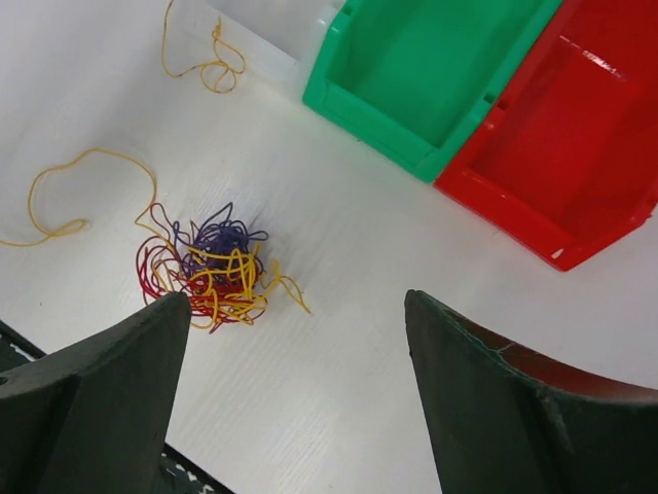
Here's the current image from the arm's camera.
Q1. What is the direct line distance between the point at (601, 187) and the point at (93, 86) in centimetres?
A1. Around 42.6 centimeters.

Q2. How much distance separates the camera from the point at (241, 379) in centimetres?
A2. Around 37.2 centimeters.

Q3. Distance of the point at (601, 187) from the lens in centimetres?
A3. Around 34.2 centimeters.

